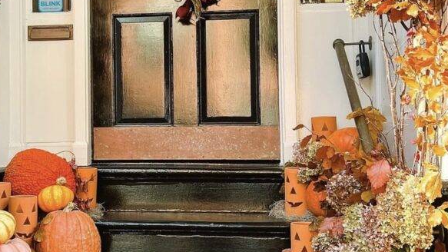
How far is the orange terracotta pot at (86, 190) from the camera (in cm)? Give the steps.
Edge pixels: (86, 166), (86, 210)
Physical size: about 20.5 cm
Apparent size = 210 - 166 = 44 px
Focal length: about 670 px
Distance from the camera = focal length * physical size / apparent size = 670 * 20.5 / 44 = 312.2 cm
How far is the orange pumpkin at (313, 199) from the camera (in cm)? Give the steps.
Edge pixels: (315, 182), (315, 216)
Physical size: about 14.2 cm
Apparent size = 216 - 182 = 34 px
Distance from the camera = focal length * physical size / apparent size = 670 * 14.2 / 34 = 279.8 cm
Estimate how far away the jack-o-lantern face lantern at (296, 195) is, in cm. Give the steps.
Edge pixels: (293, 166), (295, 217)
Physical size: about 22.2 cm
Apparent size = sqrt((295 - 293)^2 + (217 - 166)^2) = 51 px
Distance from the camera = focal length * physical size / apparent size = 670 * 22.2 / 51 = 291.6 cm
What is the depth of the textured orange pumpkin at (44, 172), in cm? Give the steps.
Edge pixels: (3, 175), (75, 175)
Physical size: about 32.5 cm
Apparent size = 75 - 3 = 72 px
Distance from the camera = focal length * physical size / apparent size = 670 * 32.5 / 72 = 302.4 cm
